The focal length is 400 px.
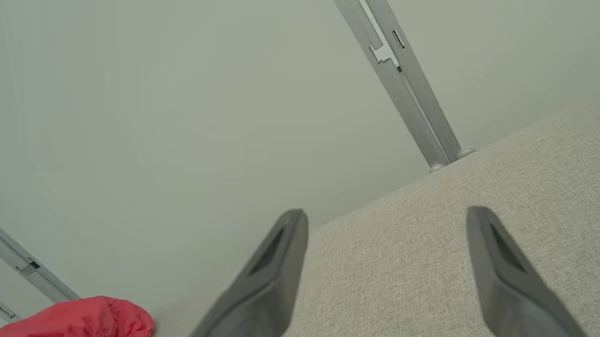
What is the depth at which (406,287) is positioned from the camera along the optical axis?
317 millimetres

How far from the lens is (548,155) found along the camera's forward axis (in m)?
0.352

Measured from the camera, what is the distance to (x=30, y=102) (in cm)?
90.1

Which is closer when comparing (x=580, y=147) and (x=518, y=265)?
(x=518, y=265)

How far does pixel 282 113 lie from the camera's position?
792 millimetres

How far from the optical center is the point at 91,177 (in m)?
0.948

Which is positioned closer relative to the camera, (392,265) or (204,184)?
(392,265)

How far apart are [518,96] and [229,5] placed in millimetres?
535

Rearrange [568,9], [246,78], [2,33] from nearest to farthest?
1. [568,9]
2. [246,78]
3. [2,33]

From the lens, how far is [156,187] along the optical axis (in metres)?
0.925

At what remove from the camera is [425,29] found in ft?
2.233

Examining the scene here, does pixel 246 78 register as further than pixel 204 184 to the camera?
No

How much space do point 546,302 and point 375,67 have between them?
686 mm

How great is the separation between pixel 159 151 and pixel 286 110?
28.6cm

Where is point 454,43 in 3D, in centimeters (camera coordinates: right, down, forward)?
(26.8, -22.0, 67.8)

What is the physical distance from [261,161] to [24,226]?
62.2 centimetres

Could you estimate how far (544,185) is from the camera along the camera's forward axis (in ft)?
1.037

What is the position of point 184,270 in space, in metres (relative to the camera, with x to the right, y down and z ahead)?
(-0.269, 0.244, 1.012)

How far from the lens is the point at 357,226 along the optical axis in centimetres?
47.3

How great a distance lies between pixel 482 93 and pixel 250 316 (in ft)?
2.392

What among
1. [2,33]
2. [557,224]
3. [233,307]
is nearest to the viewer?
[233,307]

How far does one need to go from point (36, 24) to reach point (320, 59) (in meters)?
0.528

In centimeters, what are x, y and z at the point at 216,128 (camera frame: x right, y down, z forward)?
(-15.8, -7.7, 83.5)
